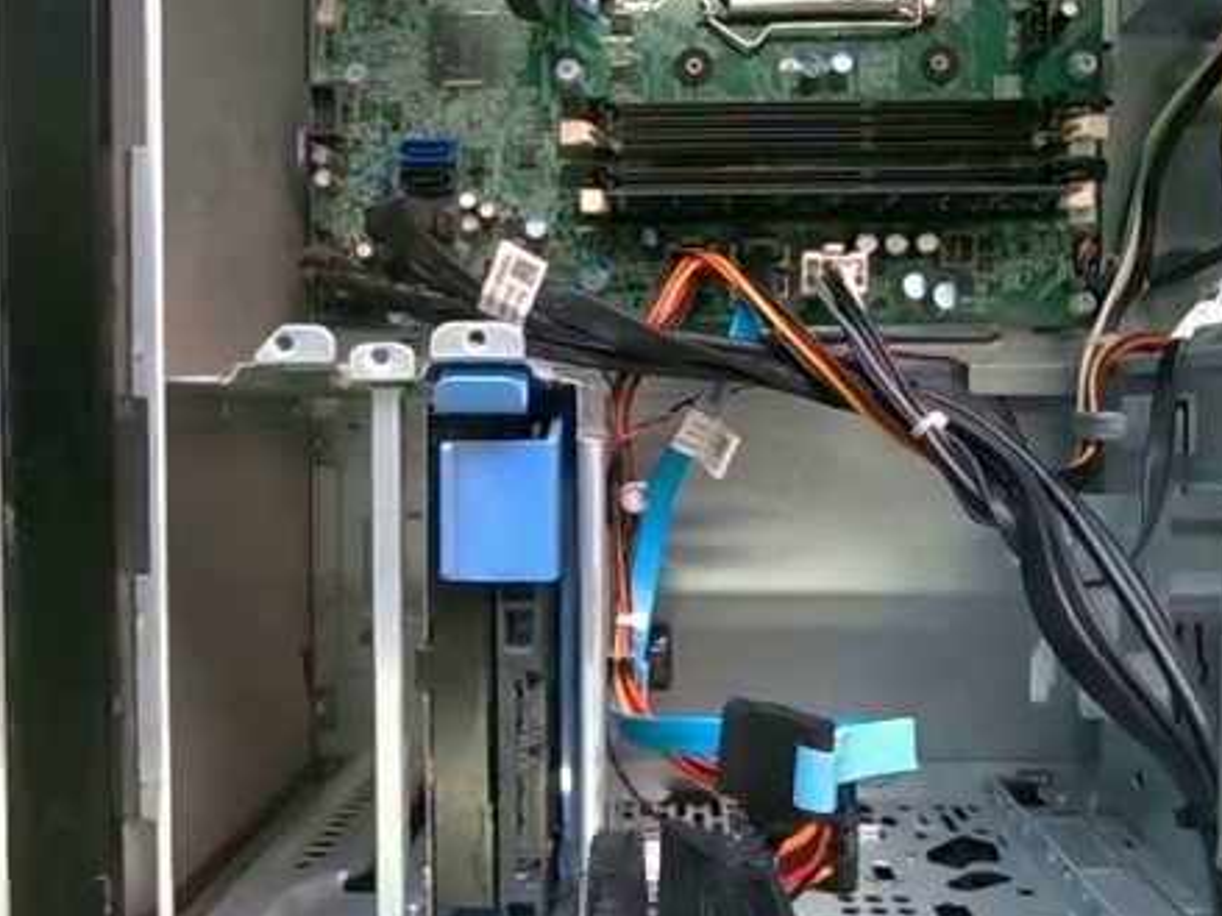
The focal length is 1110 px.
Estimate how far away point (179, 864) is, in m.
0.23
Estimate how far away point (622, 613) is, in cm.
28.6
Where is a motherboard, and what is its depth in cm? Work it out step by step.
Position in the image: (766, 15)
Edge pixels: (313, 47), (1100, 47)
Apparent span = 1100 - 313 = 787 px
True span ≈ 24.4 cm
Depth = focal length * true span / apparent span = 1110 * 24.4 / 787 = 34.4 cm
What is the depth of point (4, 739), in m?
0.19
